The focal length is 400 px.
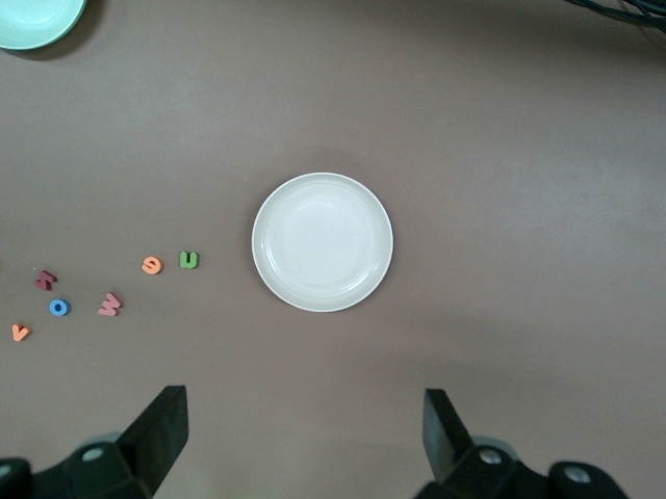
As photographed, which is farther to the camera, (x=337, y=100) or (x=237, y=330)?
(x=237, y=330)

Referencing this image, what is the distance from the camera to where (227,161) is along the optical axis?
57.6cm

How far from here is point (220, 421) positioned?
627 millimetres

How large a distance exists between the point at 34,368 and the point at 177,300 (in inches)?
9.74

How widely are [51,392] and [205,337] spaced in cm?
25.8

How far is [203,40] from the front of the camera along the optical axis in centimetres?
55.4

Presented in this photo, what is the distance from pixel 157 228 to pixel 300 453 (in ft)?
1.354

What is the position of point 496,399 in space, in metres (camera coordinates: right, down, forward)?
(0.253, 0.233, 0.627)

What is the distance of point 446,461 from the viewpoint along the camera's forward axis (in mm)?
118

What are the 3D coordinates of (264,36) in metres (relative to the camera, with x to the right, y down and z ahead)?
(-0.098, -0.298, 0.555)

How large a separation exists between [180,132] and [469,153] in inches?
16.35

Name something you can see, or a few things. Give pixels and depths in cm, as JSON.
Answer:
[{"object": "beige plate", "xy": [323, 242], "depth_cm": 58.6}]

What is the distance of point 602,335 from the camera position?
2.027 ft

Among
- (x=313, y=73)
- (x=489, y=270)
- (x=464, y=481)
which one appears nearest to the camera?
(x=464, y=481)

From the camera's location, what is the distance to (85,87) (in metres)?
0.560

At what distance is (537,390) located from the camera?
0.627 metres

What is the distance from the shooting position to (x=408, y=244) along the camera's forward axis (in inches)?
23.45
